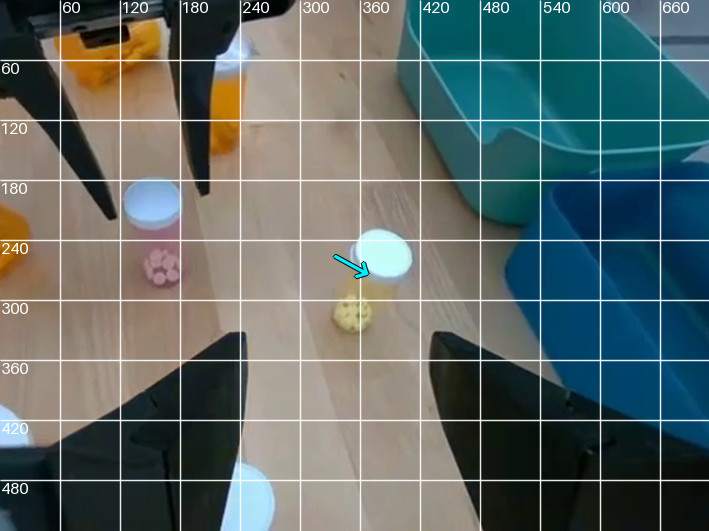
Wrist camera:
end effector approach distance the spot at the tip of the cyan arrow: 98 mm
